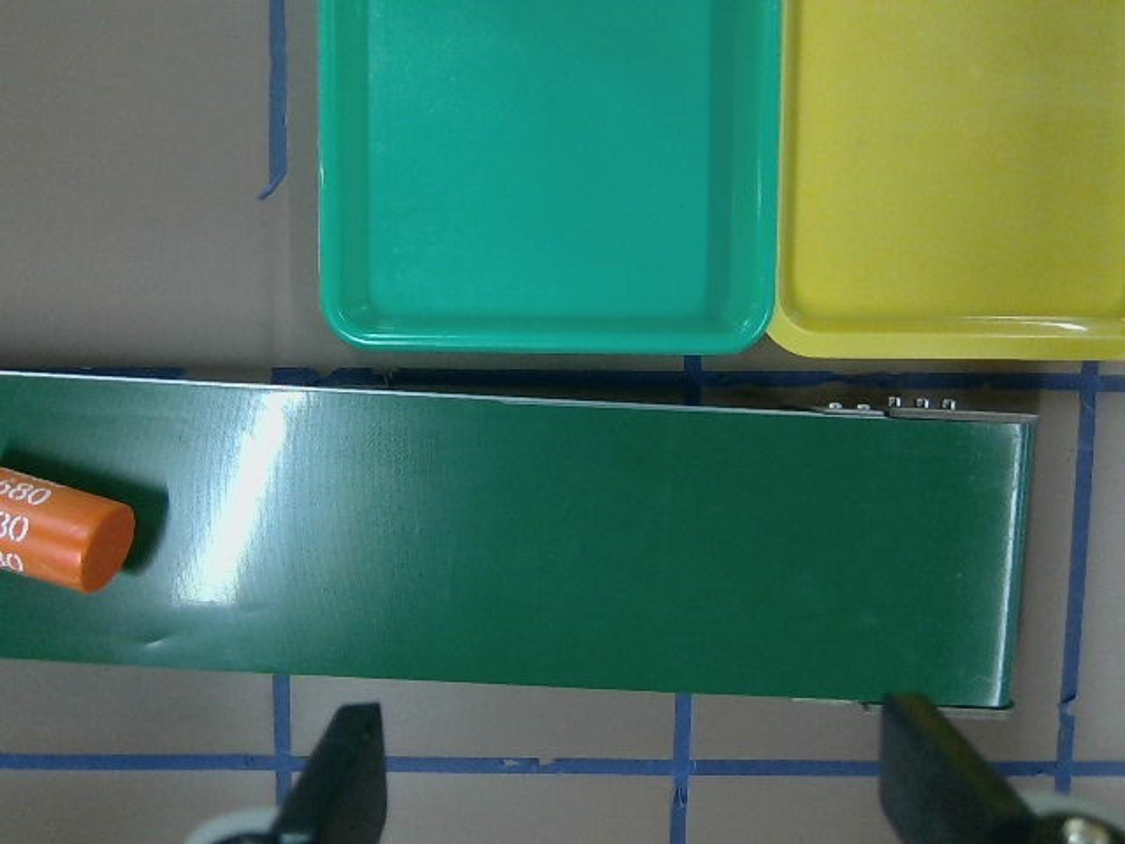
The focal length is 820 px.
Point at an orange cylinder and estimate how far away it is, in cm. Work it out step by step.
Pixel: (64, 537)
Edge pixels: (44, 578), (71, 489)
Size in the image = √((71 - 44)² + (578 - 489)²) = 93 px
Real size ≈ 4.5 cm
Depth = focal length · real size / size in the image = 820 · 4.5 / 93 = 39.7 cm
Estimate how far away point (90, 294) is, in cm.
47.9
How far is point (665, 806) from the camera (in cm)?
50.2
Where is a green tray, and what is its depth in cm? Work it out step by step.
Pixel: (549, 171)
Edge pixels: (322, 176), (776, 176)
Size in the image = 776 - 322 = 454 px
Real size ≈ 24.7 cm
Depth = focal length · real size / size in the image = 820 · 24.7 / 454 = 44.6 cm
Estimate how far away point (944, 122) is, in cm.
46.8
